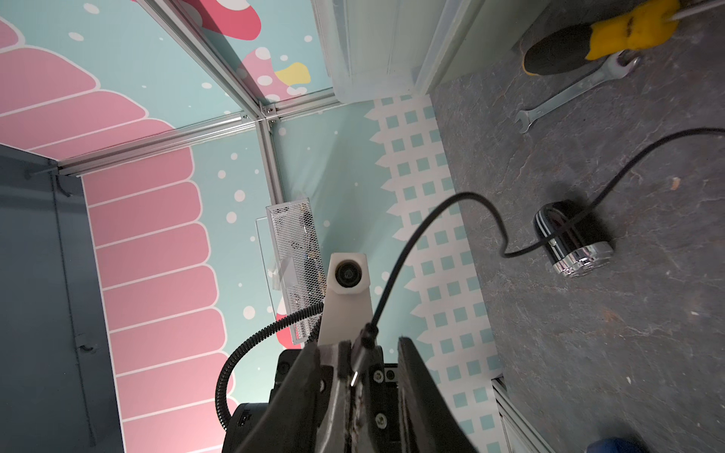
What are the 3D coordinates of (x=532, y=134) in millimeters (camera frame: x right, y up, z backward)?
(210, 94, -301)

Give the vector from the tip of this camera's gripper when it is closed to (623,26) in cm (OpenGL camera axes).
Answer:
(17.4, 16.8, -7.0)

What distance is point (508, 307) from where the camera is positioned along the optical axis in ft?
1.478

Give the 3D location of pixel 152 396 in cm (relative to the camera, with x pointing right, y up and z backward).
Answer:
(-52.5, -42.6, -65.2)

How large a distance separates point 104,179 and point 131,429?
61.5cm

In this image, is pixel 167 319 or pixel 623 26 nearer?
pixel 623 26

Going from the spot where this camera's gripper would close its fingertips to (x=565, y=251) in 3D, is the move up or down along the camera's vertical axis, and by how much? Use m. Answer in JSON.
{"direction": "up", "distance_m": 0.021}

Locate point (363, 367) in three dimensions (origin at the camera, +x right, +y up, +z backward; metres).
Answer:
(0.003, -0.062, -0.115)

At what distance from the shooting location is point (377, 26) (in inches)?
8.78

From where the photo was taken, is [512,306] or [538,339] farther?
[512,306]

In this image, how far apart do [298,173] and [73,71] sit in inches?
16.79

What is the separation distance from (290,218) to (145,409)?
631mm

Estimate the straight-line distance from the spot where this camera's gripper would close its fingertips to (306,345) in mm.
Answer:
21

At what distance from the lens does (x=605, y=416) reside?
0.948ft

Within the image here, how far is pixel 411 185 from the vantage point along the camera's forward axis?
2.153 ft

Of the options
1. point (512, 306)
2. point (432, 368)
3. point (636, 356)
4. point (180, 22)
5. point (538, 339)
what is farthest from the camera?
point (432, 368)

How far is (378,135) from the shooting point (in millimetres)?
669

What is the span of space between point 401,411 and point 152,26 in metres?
0.564

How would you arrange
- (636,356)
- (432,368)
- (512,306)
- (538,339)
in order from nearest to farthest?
(636,356) → (538,339) → (512,306) → (432,368)

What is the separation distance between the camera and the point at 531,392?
0.441m

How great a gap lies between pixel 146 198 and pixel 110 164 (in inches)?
5.10

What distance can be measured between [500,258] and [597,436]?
0.230m

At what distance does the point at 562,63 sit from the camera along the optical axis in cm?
21.4

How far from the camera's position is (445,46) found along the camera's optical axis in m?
0.225

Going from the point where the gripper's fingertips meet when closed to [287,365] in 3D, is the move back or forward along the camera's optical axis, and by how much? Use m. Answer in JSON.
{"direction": "forward", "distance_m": 0.080}

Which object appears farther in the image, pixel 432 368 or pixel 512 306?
pixel 432 368

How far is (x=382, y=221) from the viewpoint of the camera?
2.142 feet
